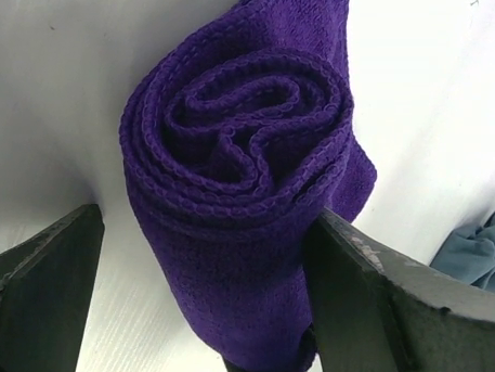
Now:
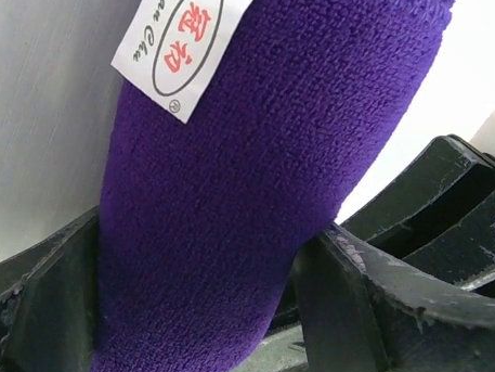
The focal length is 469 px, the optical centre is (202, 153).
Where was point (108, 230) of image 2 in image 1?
moved
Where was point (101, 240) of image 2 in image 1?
on the gripper
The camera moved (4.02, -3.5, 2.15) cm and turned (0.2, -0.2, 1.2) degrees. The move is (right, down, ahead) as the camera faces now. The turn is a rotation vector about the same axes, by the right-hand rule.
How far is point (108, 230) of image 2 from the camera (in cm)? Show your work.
Match in image 1: it moved, so can't triangulate
Estimated depth ~ 12.1 cm
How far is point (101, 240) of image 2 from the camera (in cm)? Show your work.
Match in image 1: it moves with the camera, so can't triangulate
Estimated depth ~ 12.6 cm
